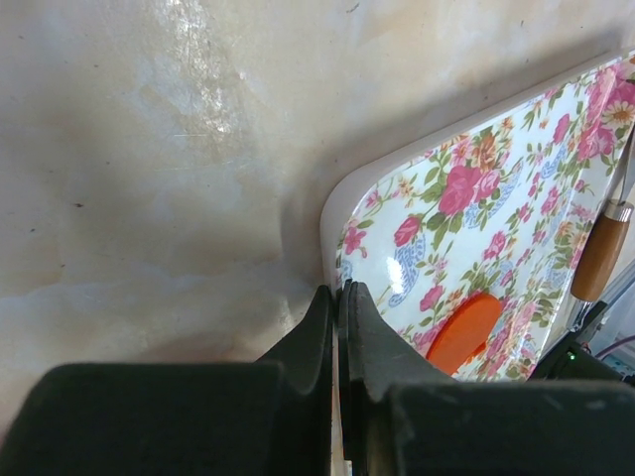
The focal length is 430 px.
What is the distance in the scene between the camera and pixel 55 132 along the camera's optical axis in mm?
83

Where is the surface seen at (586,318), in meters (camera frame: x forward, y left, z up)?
(0.503, -0.331, -0.099)

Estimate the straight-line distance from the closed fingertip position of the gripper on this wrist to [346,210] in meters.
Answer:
0.034

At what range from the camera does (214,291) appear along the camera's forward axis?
12.5cm

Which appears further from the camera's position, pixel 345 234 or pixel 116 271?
pixel 345 234

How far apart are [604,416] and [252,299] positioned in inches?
4.49

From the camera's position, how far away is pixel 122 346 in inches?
4.54

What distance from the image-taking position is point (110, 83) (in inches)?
3.33

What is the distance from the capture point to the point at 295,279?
0.144 m

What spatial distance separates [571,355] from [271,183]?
19.30 inches

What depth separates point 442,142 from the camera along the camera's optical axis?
143 millimetres

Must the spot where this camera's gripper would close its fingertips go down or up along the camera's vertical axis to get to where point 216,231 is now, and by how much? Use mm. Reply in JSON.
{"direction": "up", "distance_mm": 21}

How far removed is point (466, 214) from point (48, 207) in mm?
157

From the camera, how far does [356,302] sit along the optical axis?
0.413ft

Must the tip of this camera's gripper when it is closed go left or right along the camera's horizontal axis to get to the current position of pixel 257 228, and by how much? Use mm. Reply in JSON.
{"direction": "left", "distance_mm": 26}

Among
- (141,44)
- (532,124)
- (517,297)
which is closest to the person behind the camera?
(141,44)

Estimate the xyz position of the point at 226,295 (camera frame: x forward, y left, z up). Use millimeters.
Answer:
(129, 27, -17)

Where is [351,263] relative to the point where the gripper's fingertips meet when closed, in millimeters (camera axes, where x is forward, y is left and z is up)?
(4, -3, 10)

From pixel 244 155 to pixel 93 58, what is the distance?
0.127ft

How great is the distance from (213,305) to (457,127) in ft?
0.337

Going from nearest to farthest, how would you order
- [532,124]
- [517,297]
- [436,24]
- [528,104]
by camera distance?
[436,24], [528,104], [532,124], [517,297]

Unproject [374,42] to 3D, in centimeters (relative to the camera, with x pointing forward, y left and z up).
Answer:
(11.7, -1.6, 5.4)

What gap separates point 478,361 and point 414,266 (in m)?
0.157

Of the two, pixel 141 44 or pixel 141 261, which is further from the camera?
pixel 141 261

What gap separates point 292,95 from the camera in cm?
11.0

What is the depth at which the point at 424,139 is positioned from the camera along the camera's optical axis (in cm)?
14.7

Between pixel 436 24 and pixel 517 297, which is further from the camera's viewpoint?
pixel 517 297
